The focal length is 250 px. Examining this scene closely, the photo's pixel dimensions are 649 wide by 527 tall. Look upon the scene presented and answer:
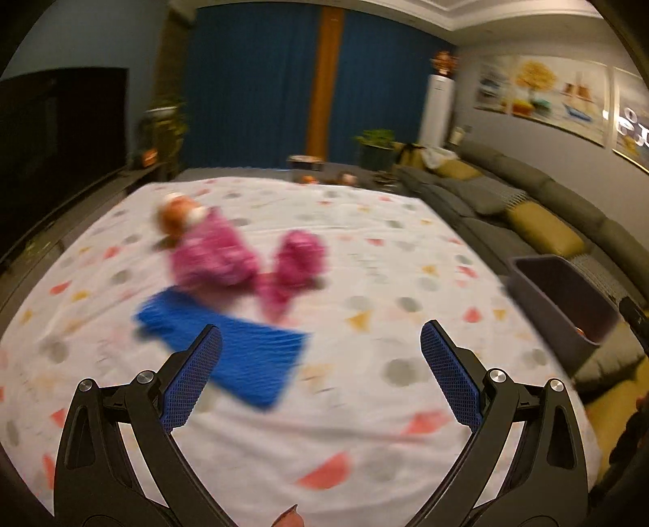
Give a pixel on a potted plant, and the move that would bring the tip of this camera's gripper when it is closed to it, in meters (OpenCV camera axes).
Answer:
(377, 146), offset (0.317, -0.670, 1.147)

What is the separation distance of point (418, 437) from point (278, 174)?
3.065 metres

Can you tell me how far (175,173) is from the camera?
2.105 m

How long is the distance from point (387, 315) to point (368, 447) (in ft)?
0.499

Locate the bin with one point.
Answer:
(568,300)

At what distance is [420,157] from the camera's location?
2.546m

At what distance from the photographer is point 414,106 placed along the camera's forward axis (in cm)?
283.3

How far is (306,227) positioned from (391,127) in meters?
3.267

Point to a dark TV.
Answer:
[61, 134]

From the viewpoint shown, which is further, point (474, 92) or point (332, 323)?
point (474, 92)

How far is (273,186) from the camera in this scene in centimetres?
58.1

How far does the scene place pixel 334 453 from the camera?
0.456 feet

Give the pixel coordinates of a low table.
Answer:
(325, 174)

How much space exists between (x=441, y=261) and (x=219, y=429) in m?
0.395

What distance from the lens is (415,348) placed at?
9.17 inches

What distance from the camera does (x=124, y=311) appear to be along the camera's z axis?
20.8cm

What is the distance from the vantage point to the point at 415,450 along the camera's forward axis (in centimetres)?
14.1

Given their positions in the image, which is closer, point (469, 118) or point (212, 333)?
point (212, 333)

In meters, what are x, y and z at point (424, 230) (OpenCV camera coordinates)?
(0.215, -0.060, 0.488)

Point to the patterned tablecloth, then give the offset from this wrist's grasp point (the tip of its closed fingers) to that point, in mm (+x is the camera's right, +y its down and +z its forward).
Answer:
(406,264), offset (130, -26, 235)

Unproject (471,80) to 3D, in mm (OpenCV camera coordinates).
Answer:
(1994, -2382, 2184)

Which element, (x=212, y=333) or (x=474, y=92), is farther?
(x=474, y=92)
